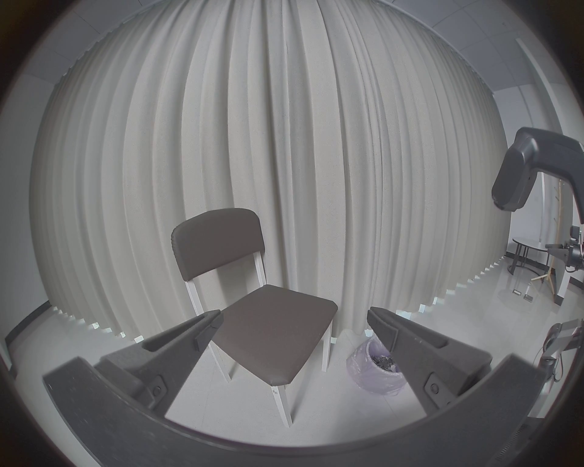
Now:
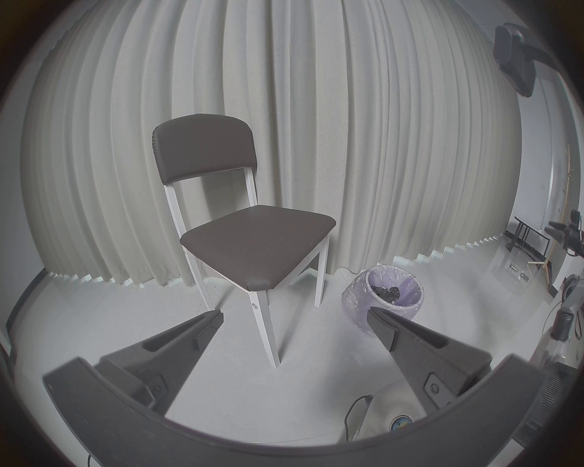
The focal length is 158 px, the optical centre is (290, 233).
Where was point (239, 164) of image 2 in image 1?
[249, 252]
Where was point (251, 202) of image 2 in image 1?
[260, 282]
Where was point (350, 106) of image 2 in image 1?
[347, 190]
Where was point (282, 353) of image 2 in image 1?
[294, 414]
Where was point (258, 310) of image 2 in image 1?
[277, 393]
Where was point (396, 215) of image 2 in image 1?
[395, 277]
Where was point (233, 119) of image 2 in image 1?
[242, 211]
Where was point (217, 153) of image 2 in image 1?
[229, 247]
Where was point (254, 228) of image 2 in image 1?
[267, 319]
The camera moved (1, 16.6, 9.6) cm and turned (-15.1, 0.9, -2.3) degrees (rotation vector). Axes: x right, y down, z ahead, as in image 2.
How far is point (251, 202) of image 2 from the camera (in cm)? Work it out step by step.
Match in image 1: (260, 282)
Lens distortion: small
Corrected for the turn = (260, 282) rotated by (15.1, -0.9, 2.3) degrees = (258, 238)
Disparity in y = 238 - 202 = 36 px
Pixels from centre = 238 - 233 = 5 px
Depth = (focal length · move down - pixels from centre · move ahead) / disparity = (158 · 16.6 - 5 · 9.6) / 36 = (2622.8 - 48) / 36 = 2574.8 / 36 = 71.5 cm
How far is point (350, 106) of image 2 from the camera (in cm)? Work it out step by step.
Match in image 1: (347, 190)
Lens distortion: too large to triangulate
Estimated depth ≈ 51.2 cm
